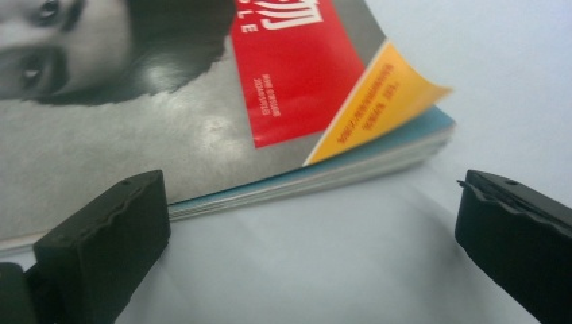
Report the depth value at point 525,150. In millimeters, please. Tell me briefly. Roughly 113mm from the viewpoint.
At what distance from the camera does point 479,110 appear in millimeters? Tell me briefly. I'd say 120mm.
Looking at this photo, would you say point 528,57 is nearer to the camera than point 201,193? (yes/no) No
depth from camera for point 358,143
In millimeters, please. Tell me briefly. Roughly 112mm.
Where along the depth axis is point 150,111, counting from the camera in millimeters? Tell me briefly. I'd estimate 117mm.
